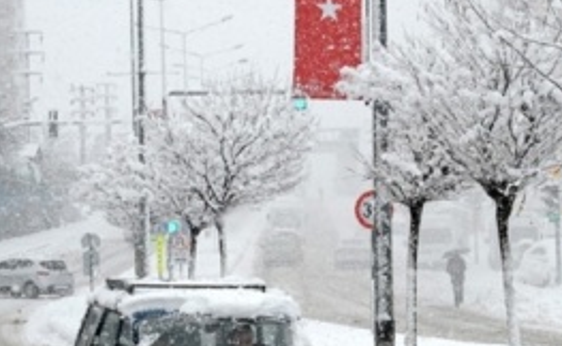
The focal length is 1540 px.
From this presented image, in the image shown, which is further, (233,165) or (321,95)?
(233,165)

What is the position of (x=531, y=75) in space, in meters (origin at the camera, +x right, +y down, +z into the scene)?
(3.05, -1.19, 18.69)

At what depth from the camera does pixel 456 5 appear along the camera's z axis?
1978 centimetres

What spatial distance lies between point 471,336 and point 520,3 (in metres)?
11.8

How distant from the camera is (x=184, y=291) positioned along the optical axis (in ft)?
43.4

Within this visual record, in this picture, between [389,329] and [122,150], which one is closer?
[389,329]

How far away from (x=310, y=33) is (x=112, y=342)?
350 inches

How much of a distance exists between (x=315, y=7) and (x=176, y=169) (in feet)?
52.0

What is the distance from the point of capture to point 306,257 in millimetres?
76147

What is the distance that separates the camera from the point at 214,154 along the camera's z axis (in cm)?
3288

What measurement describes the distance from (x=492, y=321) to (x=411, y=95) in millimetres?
17549

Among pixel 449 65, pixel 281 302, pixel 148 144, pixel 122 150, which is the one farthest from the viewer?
pixel 122 150

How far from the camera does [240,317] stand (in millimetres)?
12806

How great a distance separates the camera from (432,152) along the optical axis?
21268 millimetres

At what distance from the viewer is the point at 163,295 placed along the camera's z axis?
1305cm

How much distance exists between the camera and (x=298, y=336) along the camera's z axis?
1295cm

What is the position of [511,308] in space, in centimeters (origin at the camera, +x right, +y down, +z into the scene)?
(283, 166, 1871)

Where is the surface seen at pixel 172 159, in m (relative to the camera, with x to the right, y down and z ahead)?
(-2.58, -0.32, 36.99)

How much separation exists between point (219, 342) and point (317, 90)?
9.36 m

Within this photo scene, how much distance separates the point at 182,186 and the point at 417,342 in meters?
13.3

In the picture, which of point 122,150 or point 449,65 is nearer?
point 449,65

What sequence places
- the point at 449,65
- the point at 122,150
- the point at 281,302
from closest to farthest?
the point at 281,302, the point at 449,65, the point at 122,150

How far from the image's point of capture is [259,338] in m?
12.8
